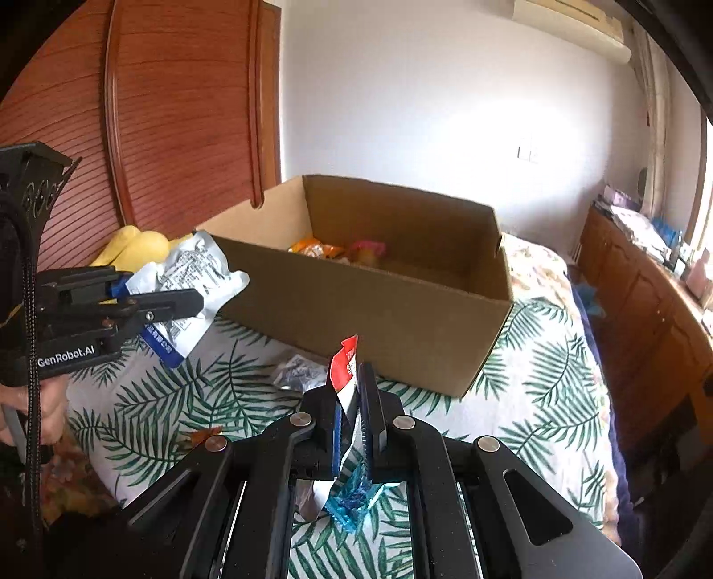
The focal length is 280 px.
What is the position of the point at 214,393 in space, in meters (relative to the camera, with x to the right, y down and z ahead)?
(-0.135, 0.098, 0.238)

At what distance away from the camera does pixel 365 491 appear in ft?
0.524

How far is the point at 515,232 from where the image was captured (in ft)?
5.850

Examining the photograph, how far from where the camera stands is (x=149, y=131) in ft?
1.967

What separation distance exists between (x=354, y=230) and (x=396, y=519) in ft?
1.306

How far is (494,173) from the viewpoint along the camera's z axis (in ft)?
5.288

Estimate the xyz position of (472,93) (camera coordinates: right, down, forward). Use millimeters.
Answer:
(828, -1358, 1341)

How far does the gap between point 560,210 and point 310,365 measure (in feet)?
7.061

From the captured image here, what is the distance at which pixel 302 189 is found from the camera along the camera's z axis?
1.398ft

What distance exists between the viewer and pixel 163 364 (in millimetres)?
257

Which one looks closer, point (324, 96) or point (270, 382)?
point (270, 382)

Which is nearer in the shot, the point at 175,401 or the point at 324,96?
the point at 175,401

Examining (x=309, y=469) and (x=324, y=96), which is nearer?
(x=309, y=469)

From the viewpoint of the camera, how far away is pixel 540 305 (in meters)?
0.351

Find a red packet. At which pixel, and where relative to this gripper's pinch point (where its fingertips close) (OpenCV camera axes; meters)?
(345, 369), offset (-0.003, -0.005, -0.016)

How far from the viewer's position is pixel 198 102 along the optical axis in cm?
72.8

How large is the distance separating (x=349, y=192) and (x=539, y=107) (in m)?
1.860
